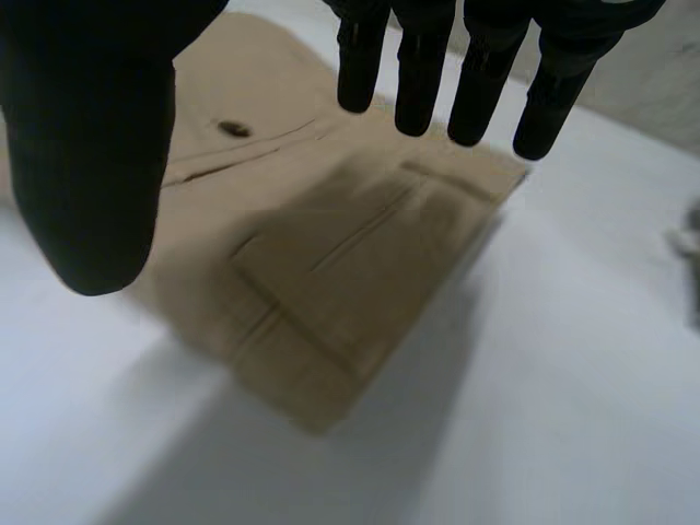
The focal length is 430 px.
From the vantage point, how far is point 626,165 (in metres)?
0.450

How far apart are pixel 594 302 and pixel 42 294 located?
0.872 feet

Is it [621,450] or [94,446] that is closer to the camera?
[94,446]

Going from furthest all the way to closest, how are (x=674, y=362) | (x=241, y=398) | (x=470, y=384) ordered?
(x=674, y=362), (x=470, y=384), (x=241, y=398)

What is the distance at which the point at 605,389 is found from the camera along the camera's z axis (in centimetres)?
19.3

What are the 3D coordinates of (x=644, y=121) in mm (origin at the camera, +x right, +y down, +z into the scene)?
(406, -186, 580)

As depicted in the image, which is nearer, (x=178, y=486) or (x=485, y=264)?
(x=178, y=486)

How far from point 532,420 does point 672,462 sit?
6.1 centimetres

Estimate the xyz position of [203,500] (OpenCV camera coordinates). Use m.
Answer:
(-0.041, 0.069, 0.122)

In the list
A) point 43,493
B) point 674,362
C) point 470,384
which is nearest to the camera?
point 43,493

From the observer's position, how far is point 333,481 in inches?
5.28

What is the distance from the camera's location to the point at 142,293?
0.557ft

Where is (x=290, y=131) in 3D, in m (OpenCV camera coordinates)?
(-0.037, -0.085, 0.288)

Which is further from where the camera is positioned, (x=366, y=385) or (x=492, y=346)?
(x=492, y=346)

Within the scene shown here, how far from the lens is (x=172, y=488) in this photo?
4.83 inches

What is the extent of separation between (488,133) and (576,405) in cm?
28.7

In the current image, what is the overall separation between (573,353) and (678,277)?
147mm

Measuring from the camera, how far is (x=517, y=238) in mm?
271

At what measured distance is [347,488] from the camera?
13.4 cm

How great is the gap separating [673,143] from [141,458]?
0.709 meters

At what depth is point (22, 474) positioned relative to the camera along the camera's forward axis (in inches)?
4.60

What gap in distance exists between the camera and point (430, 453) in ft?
0.490
